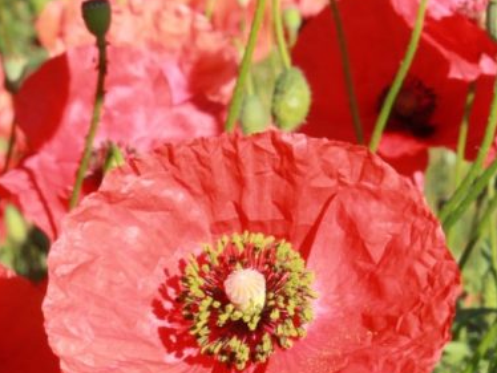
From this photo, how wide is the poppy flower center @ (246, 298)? Just about 24 millimetres.
